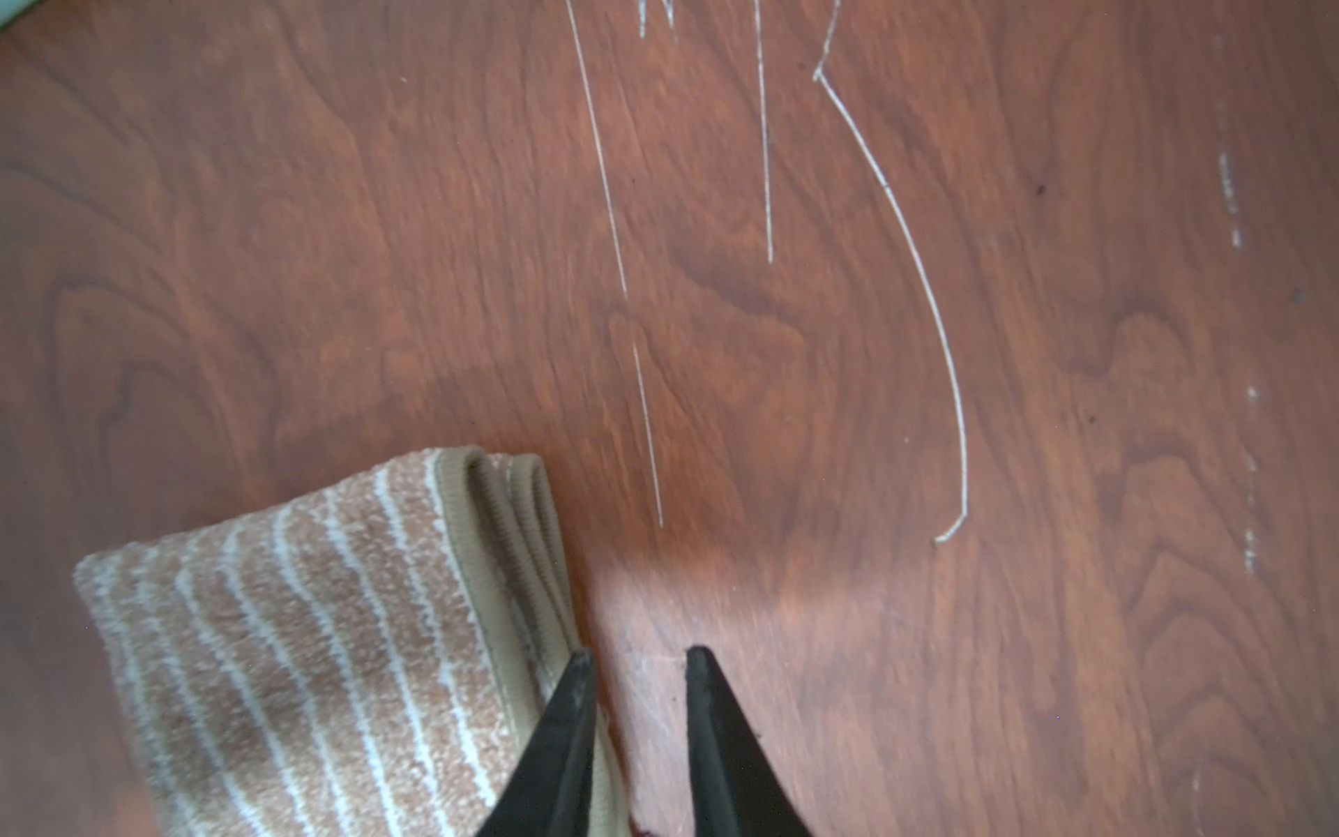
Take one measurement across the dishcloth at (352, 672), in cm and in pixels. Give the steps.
Physical size ≈ 12.5 cm
Opposite edges: (133, 742), (572, 602)
Size in the image = √((572 - 133)² + (742 - 602)²) = 461 px
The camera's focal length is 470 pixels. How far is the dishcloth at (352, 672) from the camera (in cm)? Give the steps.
Distance = focal length · physical size / size in the image = 470 · 12.5 / 461 = 12.7 cm
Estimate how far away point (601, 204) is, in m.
0.13
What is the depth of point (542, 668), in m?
0.12
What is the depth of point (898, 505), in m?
0.12
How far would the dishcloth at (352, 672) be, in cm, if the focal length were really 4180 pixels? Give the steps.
Distance = focal length · physical size / size in the image = 4180 · 12.5 / 461 = 113.3 cm
